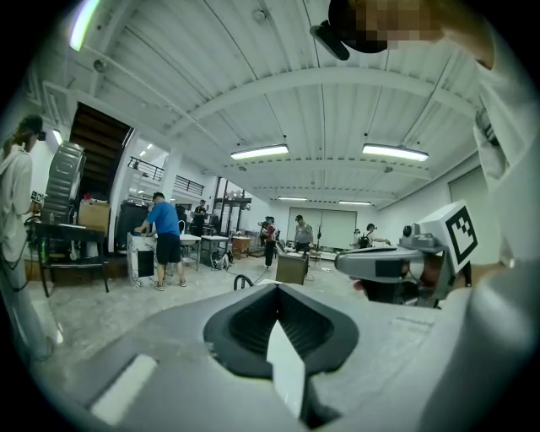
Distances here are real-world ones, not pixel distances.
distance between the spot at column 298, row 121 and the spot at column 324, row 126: 0.43 m.
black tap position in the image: No black tap in this image.
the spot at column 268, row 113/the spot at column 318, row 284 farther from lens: The spot at column 318, row 284.
